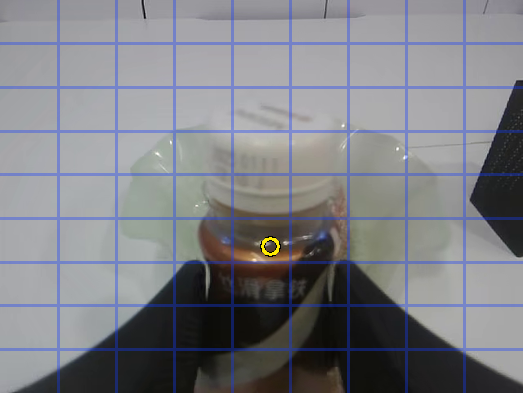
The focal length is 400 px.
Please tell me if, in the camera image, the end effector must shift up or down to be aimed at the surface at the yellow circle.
up
